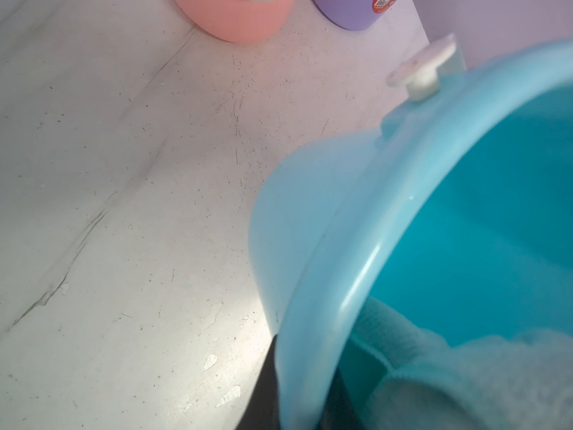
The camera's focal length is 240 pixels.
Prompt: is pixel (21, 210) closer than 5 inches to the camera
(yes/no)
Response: No

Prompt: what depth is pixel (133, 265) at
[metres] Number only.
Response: 0.28

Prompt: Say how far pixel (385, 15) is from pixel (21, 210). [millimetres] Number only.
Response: 615

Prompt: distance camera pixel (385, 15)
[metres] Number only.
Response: 0.46

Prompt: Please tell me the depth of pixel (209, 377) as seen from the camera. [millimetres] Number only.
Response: 291

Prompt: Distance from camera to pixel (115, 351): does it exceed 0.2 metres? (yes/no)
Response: Yes

